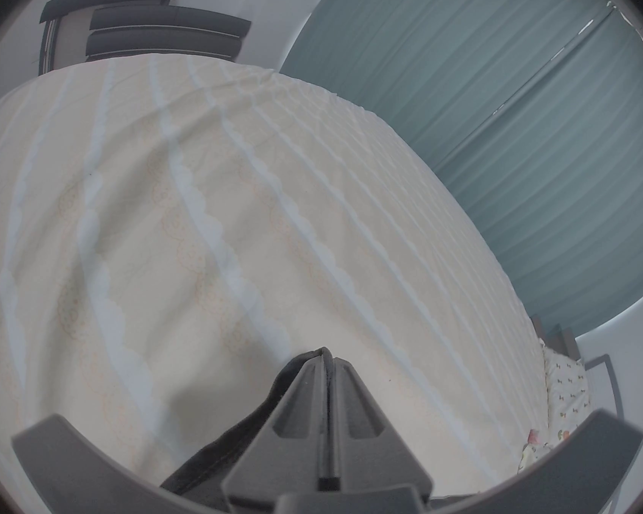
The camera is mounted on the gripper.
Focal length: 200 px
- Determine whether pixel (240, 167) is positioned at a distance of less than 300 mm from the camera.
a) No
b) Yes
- b)
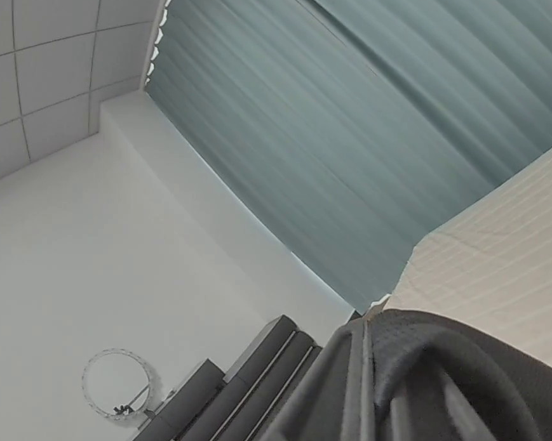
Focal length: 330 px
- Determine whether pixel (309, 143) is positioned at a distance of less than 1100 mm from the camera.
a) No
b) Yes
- a)
